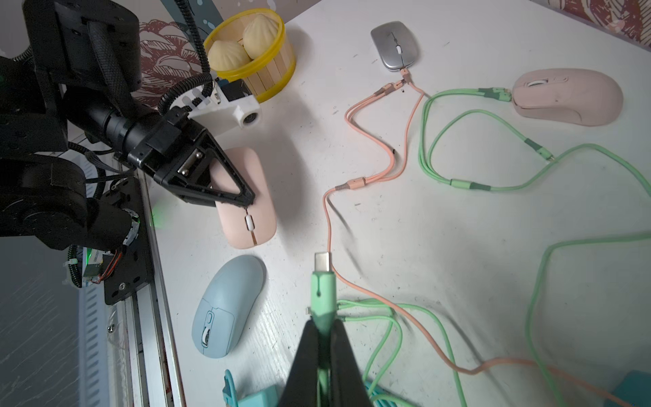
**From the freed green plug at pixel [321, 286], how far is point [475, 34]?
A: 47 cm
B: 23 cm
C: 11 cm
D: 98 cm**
A: 47 cm

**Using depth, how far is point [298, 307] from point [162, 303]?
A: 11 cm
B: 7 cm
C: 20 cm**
C: 20 cm

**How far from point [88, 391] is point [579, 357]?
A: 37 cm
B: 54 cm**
B: 54 cm

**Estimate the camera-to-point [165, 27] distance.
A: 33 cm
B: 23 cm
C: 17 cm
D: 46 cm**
D: 46 cm

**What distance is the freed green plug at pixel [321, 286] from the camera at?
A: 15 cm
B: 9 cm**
B: 9 cm

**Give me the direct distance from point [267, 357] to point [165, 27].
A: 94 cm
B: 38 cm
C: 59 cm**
C: 59 cm

